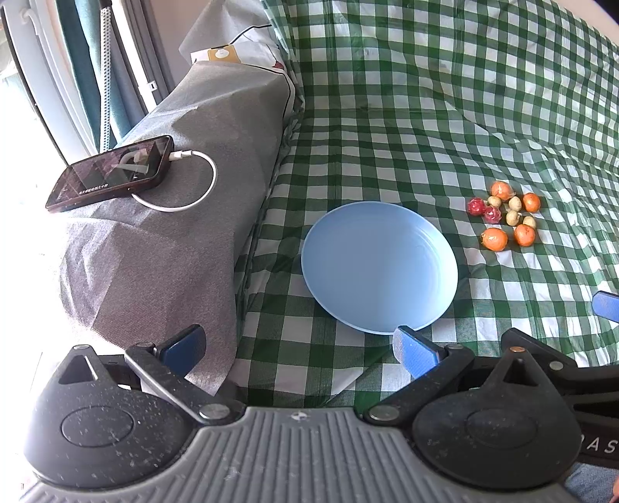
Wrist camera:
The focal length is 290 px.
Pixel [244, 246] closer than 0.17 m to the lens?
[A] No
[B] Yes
[A]
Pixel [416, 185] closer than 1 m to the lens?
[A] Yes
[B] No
[A]
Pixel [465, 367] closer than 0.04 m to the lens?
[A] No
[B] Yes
[A]
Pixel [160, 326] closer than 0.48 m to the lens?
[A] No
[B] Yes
[B]
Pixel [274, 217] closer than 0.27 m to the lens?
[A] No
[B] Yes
[A]
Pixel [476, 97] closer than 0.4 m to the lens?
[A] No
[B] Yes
[A]
